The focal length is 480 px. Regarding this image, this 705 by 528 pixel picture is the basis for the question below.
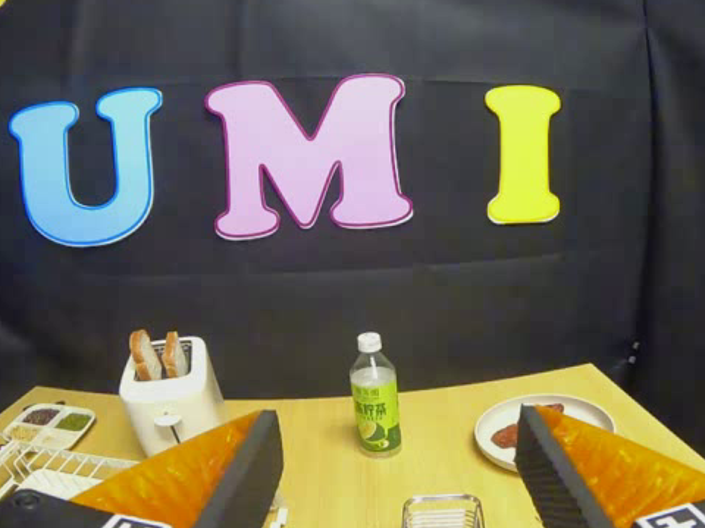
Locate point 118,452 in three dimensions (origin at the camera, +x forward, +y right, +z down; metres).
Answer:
(0.623, -0.364, 0.336)

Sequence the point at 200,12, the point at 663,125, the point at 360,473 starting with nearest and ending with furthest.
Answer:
the point at 360,473, the point at 200,12, the point at 663,125

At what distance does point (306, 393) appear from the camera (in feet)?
2.893

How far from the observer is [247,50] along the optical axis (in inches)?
28.73

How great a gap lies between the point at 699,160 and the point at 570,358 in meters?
0.558

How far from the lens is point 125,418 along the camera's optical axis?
731mm

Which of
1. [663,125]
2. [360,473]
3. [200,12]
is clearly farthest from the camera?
[663,125]

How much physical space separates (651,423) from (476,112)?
671 mm

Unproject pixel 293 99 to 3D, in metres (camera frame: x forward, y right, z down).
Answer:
(0.758, -0.105, -0.314)

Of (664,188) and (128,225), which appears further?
(664,188)

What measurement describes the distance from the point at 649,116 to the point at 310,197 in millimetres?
748

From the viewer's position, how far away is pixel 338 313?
853 mm

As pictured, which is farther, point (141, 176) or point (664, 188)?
point (664, 188)

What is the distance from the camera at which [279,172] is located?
780 millimetres

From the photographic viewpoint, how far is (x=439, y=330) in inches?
34.85

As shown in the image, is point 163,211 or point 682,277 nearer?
point 163,211

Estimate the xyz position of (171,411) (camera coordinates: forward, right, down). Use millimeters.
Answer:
(539, -225, 210)

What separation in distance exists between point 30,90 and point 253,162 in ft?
1.586

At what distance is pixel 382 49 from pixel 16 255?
0.816m

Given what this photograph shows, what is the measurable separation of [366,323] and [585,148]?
0.578 meters

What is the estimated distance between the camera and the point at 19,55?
2.214 feet

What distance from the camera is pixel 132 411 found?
532mm

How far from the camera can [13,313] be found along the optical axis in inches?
31.23
